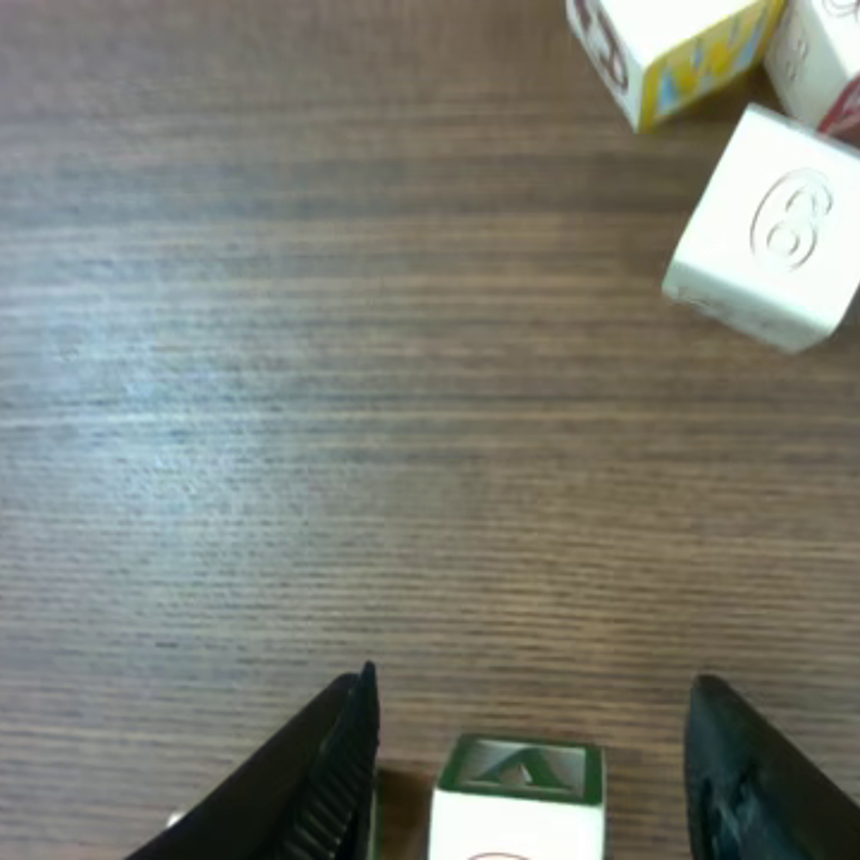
If the camera were centred on the lettered cube located at (667,46) and should pan to centre the plain-faced cube located at (801,199), which pan direction would be an error, right or left?
=> left
Would a person facing the camera need to reach to their left to get the lettered cube located at (667,46)?
=> yes
Suppose you tipped the photo onto its side so its top edge faced right. Which of the plain-faced cube located at (801,199) or the lettered cube located at (667,46) would sit nearer the right edge?
=> the lettered cube
Which side of the plain-faced cube located at (801,199) would you tap to send it toward the middle of the picture, right or left?
=> right
